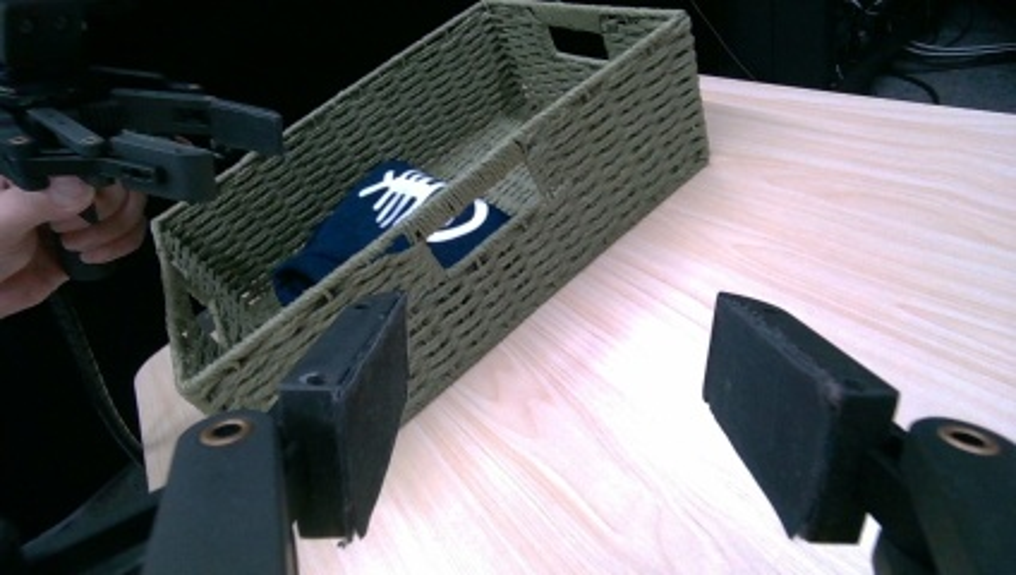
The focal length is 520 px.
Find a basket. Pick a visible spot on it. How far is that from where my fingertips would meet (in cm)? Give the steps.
Where the fingertips would meet: at (548, 317), depth ≈ 11.2 cm
Basket: at (554, 132), depth ≈ 32.6 cm
Ahead = object depth − fingertip depth = 32.6 − 11.2 = 21.4 cm
Right of the fingertips ≈ 2.1 cm
Down from the fingertips ≈ -10.3 cm
Total distance = √(ahead² + right² + down²) = √(21.4² + 2.1² + (-10.3)²) = 23.8 cm
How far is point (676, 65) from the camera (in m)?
0.358
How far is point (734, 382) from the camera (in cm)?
9.2
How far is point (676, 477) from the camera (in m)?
0.264
